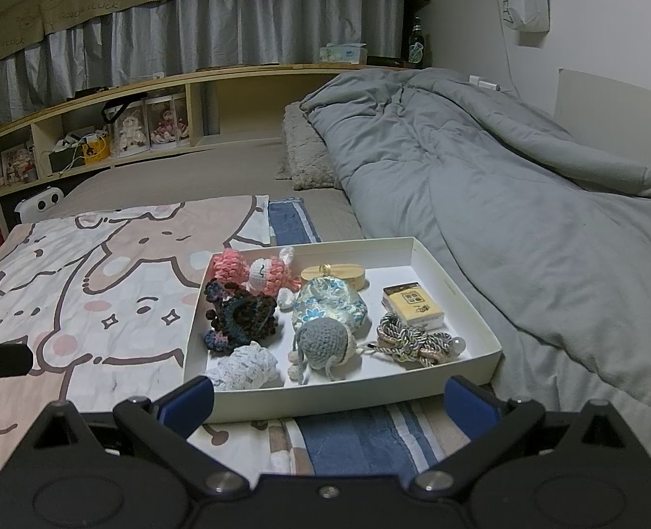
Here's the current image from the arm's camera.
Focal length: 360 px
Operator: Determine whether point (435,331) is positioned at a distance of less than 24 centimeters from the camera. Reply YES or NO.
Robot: NO.
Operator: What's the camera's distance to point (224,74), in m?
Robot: 1.114 meters.
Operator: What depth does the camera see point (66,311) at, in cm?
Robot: I'd estimate 45.4 centimeters.
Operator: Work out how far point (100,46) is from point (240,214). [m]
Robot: I get 1.362 meters.
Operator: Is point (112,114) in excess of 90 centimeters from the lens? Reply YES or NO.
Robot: YES.
